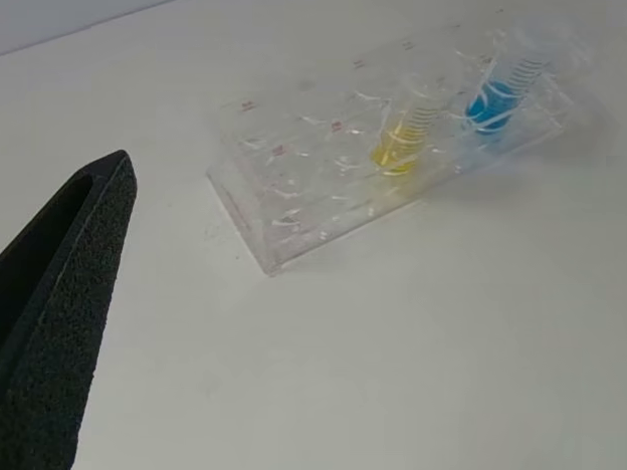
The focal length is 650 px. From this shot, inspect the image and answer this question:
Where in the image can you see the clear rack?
(307, 187)

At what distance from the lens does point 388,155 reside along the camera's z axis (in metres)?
0.393

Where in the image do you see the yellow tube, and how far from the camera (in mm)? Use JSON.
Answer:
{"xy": [405, 135], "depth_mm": 388}

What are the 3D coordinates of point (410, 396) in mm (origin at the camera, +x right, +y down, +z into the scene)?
(54, 88, 361)

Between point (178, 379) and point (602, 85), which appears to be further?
point (602, 85)

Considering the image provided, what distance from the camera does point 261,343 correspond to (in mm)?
376

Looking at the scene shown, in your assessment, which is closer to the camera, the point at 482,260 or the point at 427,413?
the point at 427,413

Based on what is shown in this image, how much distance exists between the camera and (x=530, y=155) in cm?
45.1

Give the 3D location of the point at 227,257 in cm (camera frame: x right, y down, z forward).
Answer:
(-5.2, 1.3, 40.4)

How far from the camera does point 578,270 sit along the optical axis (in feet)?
1.323

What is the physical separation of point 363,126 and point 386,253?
8.3 cm

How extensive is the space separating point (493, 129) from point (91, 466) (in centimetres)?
30.8

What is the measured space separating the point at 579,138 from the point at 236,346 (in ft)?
0.936

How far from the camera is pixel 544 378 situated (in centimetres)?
36.7

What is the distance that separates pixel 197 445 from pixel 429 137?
0.738ft

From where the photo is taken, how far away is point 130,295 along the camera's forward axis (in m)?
0.391

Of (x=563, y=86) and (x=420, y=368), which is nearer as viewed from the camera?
(x=420, y=368)

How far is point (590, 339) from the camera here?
14.96 inches

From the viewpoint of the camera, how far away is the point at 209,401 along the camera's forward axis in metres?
0.358
